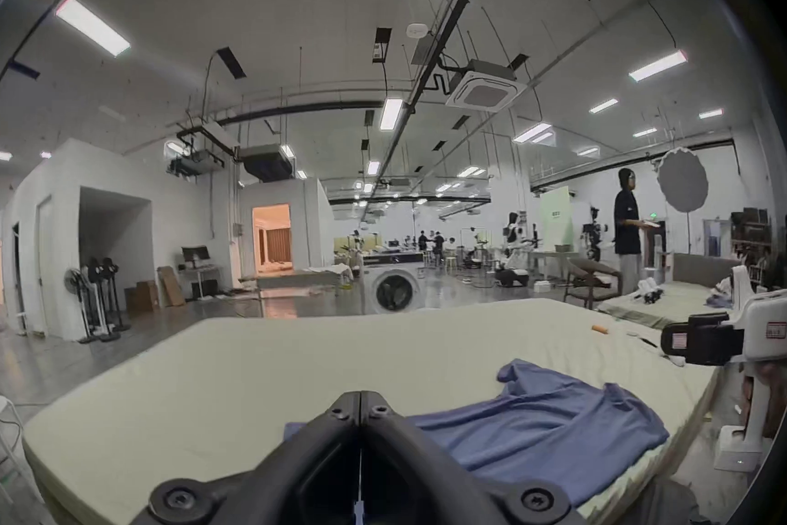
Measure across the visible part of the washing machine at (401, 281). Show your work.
Actual size ~ 61.0 cm
Opposite edges: (362, 284), (425, 280)
Size in the image = sqrt((425 - 362)**2 + (284 - 280)**2) = 63 px
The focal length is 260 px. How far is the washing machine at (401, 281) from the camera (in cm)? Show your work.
Distance = focal length * actual size / size in the image = 260 * 61.0 / 63 = 251.7 cm
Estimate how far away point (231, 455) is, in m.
0.343
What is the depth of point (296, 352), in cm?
82.7
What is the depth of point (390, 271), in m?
2.384
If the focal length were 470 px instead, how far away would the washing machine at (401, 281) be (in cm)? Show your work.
Distance = focal length * actual size / size in the image = 470 * 61.0 / 63 = 455.1 cm
